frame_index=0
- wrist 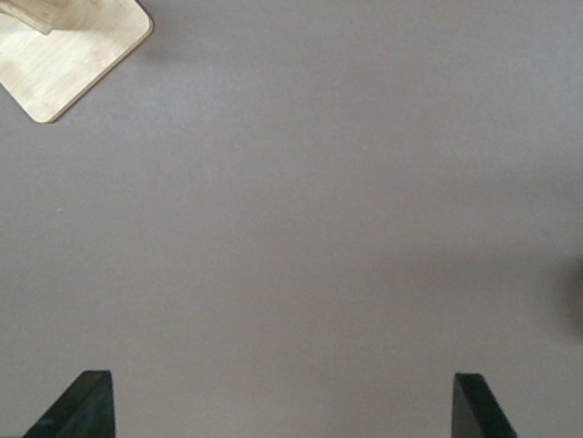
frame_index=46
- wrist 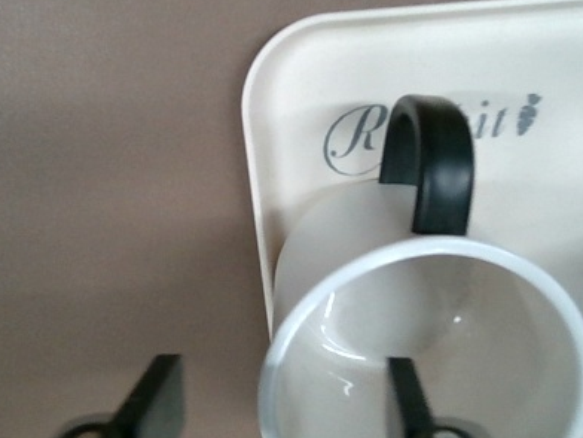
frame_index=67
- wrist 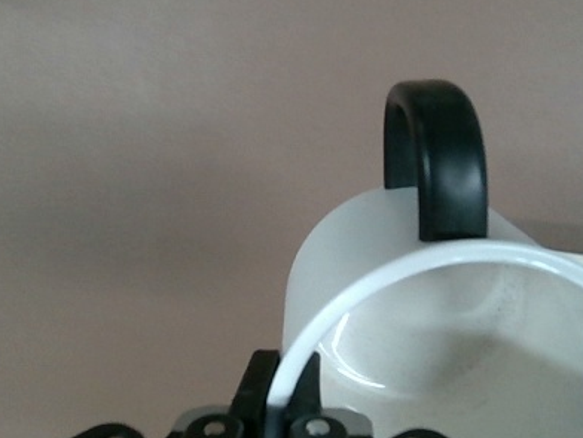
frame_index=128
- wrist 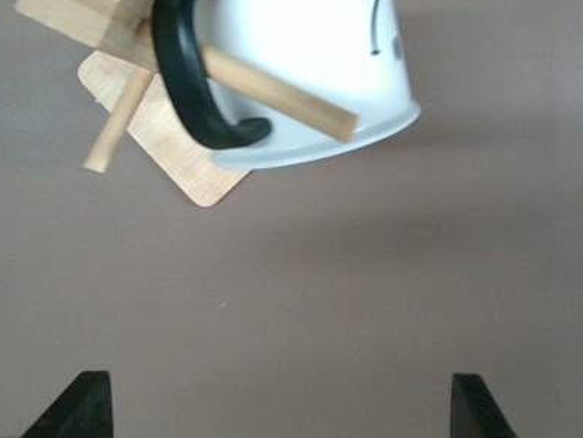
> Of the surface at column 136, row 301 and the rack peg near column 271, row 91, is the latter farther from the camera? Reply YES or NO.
NO
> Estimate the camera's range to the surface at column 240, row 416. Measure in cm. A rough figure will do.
That's 54 centimeters.
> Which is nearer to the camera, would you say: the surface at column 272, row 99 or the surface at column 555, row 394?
The surface at column 272, row 99 is closest.
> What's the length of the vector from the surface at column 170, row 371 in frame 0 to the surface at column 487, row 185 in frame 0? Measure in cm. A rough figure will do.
roughly 39 centimeters
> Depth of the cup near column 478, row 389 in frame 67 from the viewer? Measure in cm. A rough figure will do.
The camera is 20 centimeters from the cup near column 478, row 389 in frame 67.
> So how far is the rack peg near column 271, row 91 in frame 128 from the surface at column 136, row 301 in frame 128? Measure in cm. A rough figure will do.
I get 39 centimeters.
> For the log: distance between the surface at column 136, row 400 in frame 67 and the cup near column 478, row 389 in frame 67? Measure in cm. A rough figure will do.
~39 centimeters
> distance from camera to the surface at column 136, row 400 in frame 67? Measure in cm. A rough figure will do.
The depth is 52 centimeters.
